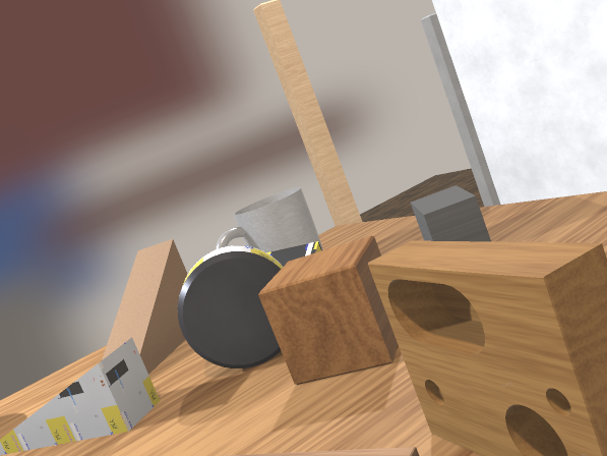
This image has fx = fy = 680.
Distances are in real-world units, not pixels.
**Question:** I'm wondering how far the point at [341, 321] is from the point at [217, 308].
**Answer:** 108 millimeters

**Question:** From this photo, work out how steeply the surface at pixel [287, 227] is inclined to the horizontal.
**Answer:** 89°

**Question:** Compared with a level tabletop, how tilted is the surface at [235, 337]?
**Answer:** 90°

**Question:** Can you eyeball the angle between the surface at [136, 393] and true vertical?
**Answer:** 0°

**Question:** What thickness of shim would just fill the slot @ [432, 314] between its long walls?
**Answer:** 29 millimeters

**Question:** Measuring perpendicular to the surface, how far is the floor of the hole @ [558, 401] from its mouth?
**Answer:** 6 millimeters

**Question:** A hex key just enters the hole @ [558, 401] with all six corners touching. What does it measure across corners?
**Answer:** 10 millimeters

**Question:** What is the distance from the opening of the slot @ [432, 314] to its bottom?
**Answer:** 22 millimeters

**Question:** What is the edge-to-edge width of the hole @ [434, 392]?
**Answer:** 12 millimeters

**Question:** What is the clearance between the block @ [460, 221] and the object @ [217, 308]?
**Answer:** 117 millimeters

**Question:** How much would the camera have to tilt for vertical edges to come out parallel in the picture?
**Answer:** 9°

